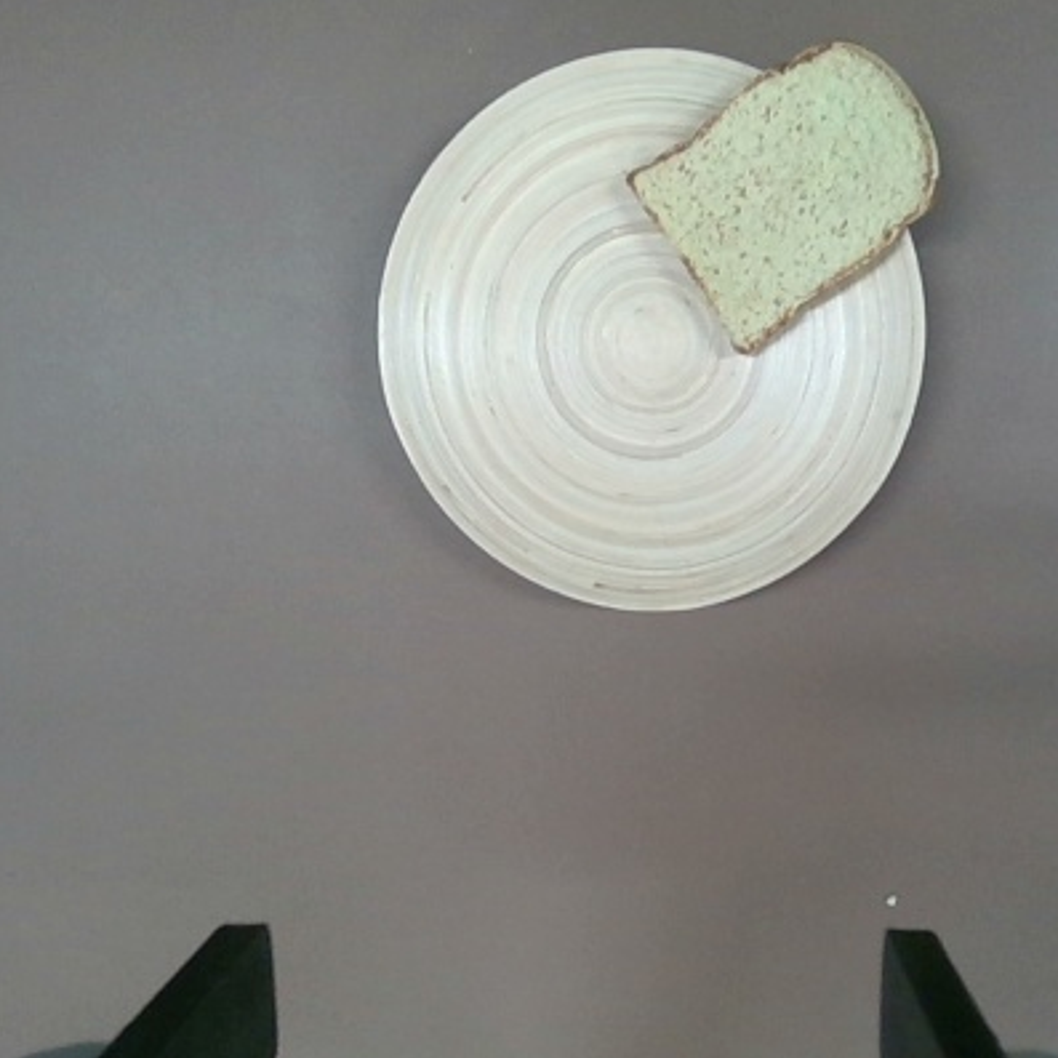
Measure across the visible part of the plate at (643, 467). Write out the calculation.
Physical size ≈ 30.2 cm
Endpoints: (459, 135), (828, 542)
Apparent size = √((828 − 459)² + (542 − 135)²) = 549 px
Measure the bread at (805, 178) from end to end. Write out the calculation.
Physical size ≈ 14.0 cm
Endpoints: (688, 266), (912, 99)
Apparent size = √((912 − 688)² + (266 − 99)²) = 279 px
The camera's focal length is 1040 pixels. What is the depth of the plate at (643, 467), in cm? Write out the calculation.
Distance = focal length × physical size / apparent size = 1040 × 30.2 / 549 = 57.2 cm
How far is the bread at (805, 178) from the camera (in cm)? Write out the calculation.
Distance = focal length × physical size / apparent size = 1040 × 14.0 / 279 = 52.2 cm
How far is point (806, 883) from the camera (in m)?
0.666
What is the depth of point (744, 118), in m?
0.535
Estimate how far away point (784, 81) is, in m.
0.523
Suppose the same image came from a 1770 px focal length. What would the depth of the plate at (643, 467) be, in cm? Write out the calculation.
Distance = focal length × physical size / apparent size = 1770 × 30.2 / 549 = 97.4 cm
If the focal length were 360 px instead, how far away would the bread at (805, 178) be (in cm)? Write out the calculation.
Distance = focal length × physical size / apparent size = 360 × 14.0 / 279 = 18.1 cm
